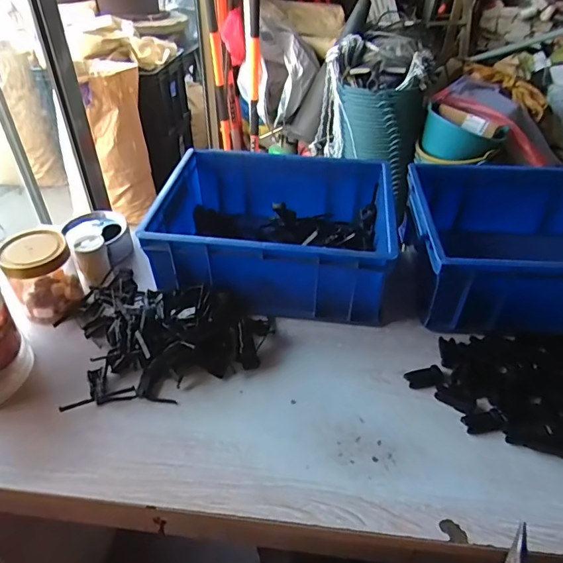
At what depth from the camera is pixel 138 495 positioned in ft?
1.526

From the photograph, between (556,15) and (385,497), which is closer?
(385,497)

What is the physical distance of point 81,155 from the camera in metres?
1.124

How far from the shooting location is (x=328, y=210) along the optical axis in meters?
0.805

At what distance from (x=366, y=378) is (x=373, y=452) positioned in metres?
0.097

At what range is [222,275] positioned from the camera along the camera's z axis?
622 mm

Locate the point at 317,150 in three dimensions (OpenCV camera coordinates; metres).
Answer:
(0.139, -0.505, 1.770)

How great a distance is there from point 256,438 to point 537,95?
1818 millimetres

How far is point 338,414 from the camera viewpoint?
0.538 metres

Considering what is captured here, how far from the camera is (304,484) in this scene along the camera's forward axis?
476 mm

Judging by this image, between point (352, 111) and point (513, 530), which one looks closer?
point (513, 530)

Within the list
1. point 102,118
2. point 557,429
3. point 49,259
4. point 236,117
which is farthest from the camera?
point 236,117

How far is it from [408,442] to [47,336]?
19.07 inches

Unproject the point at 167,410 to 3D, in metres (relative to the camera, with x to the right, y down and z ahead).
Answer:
(-0.135, 0.153, 0.541)

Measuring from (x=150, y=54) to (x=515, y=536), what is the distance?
7.025 feet

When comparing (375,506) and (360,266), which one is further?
(360,266)

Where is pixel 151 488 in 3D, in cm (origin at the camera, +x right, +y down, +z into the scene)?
(-13.3, 21.2, 47.0)

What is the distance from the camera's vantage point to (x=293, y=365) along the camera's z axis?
58.8 centimetres

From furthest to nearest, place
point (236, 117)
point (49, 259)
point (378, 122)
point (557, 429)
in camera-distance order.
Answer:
point (236, 117) > point (378, 122) > point (49, 259) > point (557, 429)

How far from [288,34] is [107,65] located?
72.3 cm

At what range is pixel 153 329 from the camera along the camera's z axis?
1.840 ft

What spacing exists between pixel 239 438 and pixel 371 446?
5.80 inches

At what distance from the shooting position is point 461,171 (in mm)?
722
